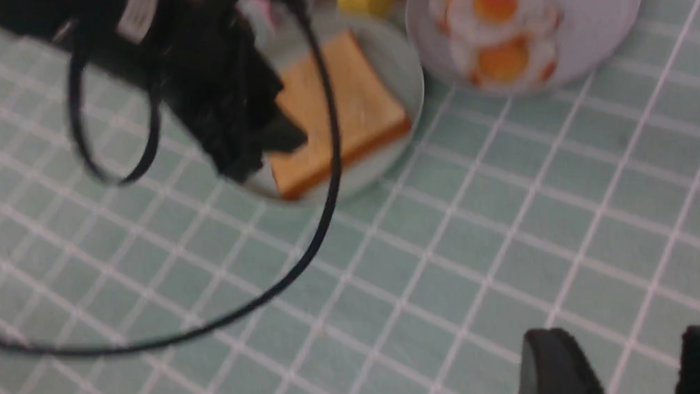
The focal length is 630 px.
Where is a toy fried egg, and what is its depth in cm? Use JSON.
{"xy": [501, 10], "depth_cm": 52.6}
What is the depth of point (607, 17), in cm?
50.7
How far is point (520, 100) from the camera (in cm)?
50.2
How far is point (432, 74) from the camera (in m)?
0.523
